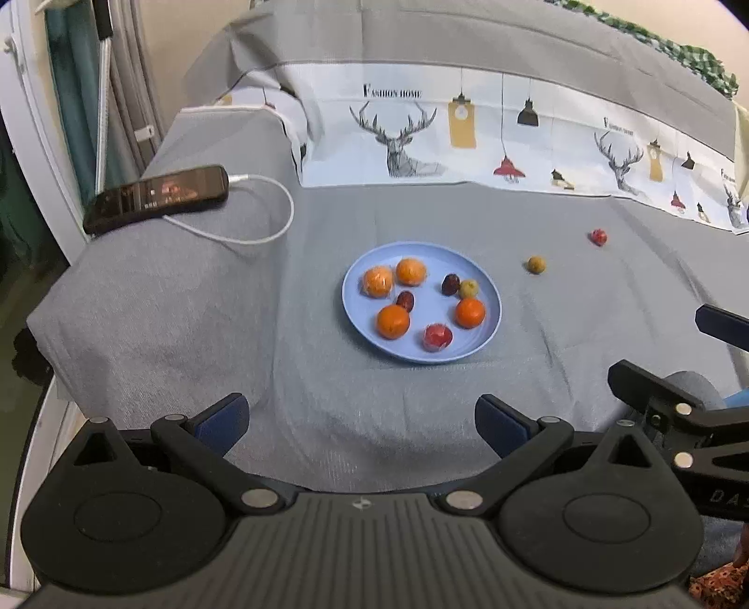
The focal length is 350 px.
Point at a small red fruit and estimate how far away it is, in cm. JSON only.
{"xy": [599, 237], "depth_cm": 53.9}
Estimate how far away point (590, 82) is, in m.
0.586
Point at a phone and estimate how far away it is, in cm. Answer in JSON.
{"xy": [196, 189], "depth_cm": 31.6}
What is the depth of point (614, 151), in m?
0.671
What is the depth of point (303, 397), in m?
0.358
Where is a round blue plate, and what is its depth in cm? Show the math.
Location: (433, 307)
Endpoints: (342, 302), (500, 302)
Apparent size = 500 − 342 = 158 px
Physical size ≈ 20.0 cm
Distance from the camera = focal length × physical size / apparent size = 350 × 20.0 / 158 = 44.3 cm
